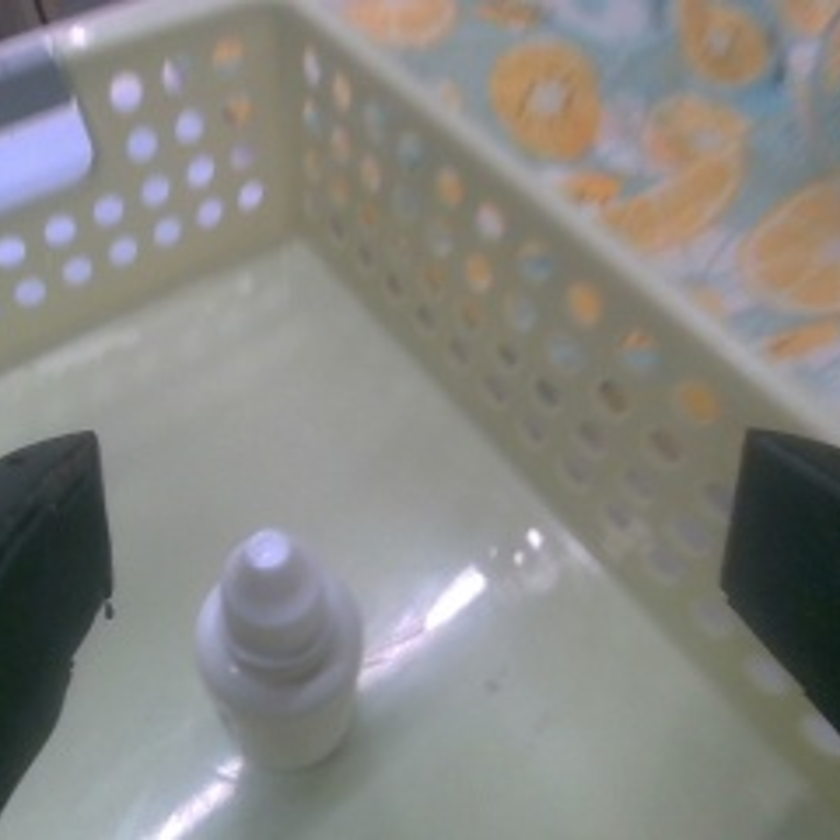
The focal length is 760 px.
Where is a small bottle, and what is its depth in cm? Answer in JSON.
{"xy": [278, 631], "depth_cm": 11.6}
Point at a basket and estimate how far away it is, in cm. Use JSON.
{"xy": [169, 145], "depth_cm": 21.9}
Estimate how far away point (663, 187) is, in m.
0.28
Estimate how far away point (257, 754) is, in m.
0.16
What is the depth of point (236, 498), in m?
0.21
